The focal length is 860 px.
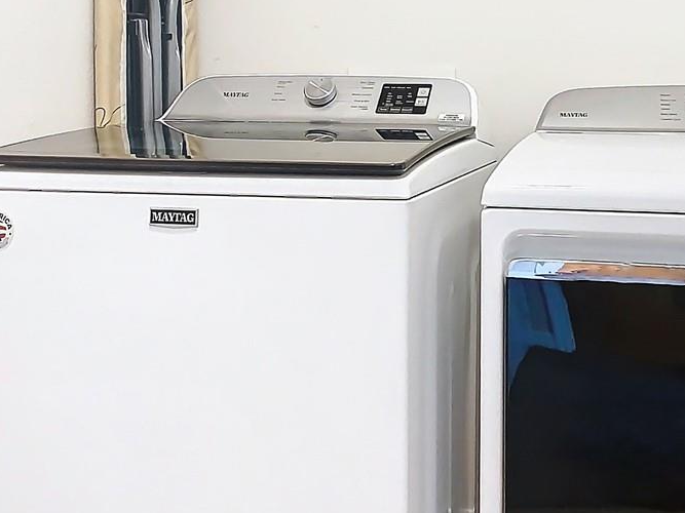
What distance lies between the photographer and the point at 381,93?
1.78 meters

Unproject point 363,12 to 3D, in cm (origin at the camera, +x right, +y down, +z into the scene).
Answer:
(5, -59, 204)

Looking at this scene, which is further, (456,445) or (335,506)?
(456,445)

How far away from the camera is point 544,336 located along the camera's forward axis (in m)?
1.16

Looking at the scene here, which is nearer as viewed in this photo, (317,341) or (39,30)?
(317,341)

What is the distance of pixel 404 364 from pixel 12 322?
565 millimetres

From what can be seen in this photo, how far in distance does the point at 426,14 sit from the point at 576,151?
0.76m

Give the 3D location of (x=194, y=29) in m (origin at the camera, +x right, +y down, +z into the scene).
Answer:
(-0.36, -0.56, 2.13)

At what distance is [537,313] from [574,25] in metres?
0.99

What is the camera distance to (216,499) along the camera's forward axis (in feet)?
4.18

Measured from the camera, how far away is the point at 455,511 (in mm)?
1561

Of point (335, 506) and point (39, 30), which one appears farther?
point (39, 30)

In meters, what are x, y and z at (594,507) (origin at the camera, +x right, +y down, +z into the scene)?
(0.34, 0.33, 1.17)

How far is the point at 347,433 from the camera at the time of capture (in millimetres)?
1204

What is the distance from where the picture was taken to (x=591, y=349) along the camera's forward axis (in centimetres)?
113

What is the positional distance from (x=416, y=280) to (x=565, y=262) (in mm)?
206

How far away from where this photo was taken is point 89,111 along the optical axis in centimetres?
182

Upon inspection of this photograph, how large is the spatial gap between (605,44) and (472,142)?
1.72 ft

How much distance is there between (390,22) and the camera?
202 cm

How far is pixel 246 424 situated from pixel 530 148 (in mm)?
624

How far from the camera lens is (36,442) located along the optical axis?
135 cm
